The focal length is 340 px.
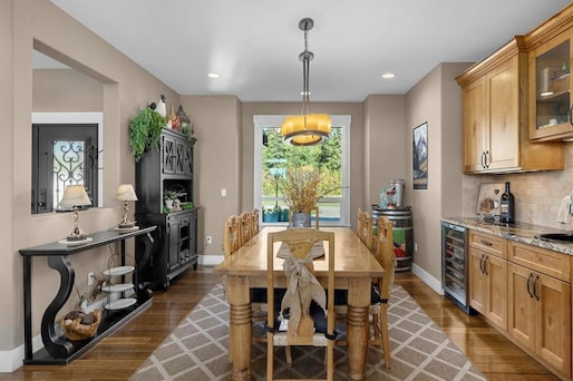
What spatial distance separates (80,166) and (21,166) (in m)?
2.16

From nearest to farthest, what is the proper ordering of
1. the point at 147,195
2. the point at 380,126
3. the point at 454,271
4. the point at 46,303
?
the point at 46,303 → the point at 454,271 → the point at 147,195 → the point at 380,126

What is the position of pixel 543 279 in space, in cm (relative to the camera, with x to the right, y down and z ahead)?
(173, 59, 222)

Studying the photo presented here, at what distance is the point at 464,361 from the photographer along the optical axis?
2448mm

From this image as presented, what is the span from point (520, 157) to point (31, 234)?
3973 millimetres

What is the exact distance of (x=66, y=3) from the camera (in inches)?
108

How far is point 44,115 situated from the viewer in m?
4.44

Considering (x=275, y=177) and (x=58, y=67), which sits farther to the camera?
(x=275, y=177)

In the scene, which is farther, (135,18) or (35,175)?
(35,175)

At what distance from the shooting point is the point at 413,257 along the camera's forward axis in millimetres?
4884

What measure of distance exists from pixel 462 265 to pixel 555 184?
1.13 meters

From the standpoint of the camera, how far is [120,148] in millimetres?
3815

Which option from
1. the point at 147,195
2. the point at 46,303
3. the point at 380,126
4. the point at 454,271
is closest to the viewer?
the point at 46,303

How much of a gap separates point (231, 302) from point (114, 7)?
8.12ft

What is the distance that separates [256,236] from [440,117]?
2.53m

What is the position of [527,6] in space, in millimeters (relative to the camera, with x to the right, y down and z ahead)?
(1915, -1462, 2574)

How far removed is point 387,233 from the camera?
239 centimetres

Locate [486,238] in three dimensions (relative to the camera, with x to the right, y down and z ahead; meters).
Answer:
(1.79, 0.43, 2.97)

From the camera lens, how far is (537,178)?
3.10 m

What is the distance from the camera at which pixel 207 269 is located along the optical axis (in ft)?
17.4

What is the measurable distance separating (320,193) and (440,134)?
7.40ft

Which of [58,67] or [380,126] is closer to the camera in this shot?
[58,67]

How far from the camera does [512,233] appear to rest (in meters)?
2.63
